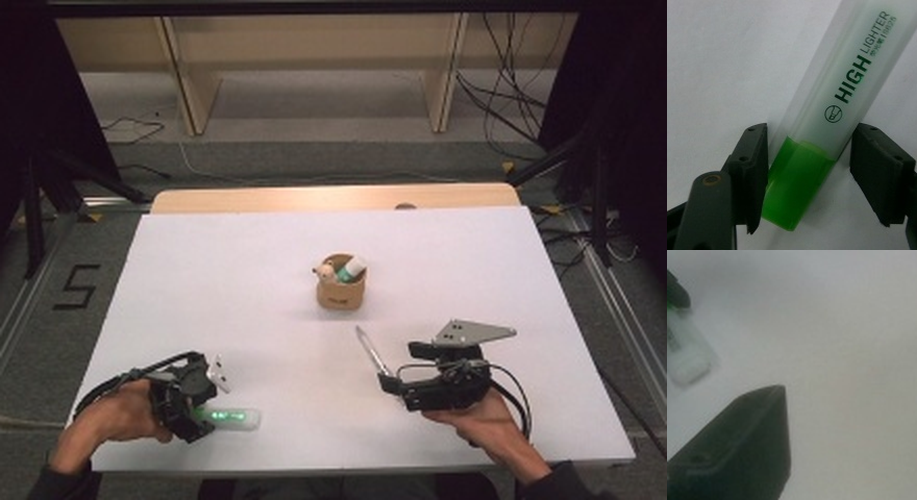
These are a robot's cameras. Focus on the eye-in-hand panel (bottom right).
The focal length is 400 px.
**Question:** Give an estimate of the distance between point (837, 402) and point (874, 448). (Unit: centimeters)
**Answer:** 3.9 cm.

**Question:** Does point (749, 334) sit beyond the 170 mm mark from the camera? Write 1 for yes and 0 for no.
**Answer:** 1

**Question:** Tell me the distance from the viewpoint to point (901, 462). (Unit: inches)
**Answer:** 7.1 in.

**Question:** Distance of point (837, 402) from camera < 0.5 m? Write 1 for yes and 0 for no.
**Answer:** 1

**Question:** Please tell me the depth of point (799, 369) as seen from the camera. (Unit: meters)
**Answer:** 0.253 m.

